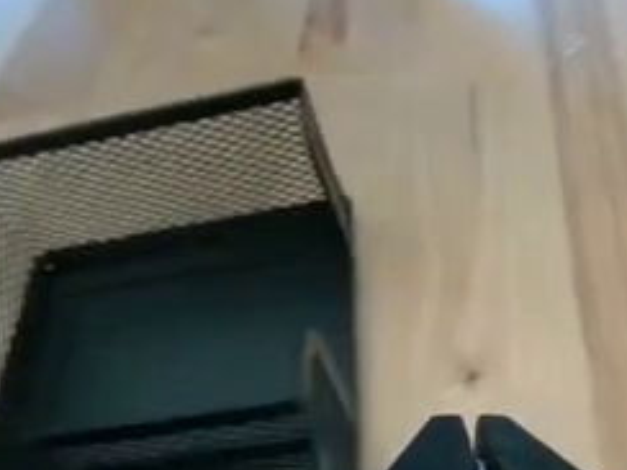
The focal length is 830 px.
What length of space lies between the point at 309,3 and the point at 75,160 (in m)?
0.168

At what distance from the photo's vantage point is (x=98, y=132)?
9.81 inches

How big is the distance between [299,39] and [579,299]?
0.184 meters

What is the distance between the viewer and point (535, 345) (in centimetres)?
22.7

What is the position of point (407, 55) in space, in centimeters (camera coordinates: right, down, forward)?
(3.8, -7.1, 34.0)

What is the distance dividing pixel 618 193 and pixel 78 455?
0.179 meters

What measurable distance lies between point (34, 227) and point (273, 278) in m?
0.076

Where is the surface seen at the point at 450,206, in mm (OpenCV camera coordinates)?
(46, -9, 275)

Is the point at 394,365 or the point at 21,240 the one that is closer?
the point at 394,365

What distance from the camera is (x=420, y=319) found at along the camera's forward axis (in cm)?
24.3

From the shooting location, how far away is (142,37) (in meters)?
0.395

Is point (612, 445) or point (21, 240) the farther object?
point (21, 240)

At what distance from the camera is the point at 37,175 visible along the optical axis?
10.08 inches

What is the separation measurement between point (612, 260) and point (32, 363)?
0.586 feet

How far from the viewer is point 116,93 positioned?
0.366m

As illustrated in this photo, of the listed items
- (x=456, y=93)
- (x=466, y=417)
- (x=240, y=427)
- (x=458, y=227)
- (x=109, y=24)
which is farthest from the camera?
(x=109, y=24)

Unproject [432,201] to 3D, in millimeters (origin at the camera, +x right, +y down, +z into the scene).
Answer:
(40, -11, 278)

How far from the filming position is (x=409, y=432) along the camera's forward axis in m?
0.216

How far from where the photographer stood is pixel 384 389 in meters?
0.228

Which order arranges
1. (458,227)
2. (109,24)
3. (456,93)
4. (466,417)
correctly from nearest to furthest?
(466,417), (458,227), (456,93), (109,24)

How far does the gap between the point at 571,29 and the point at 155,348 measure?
0.664 feet

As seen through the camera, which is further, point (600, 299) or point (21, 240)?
point (21, 240)

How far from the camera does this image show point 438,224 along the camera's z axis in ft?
0.887
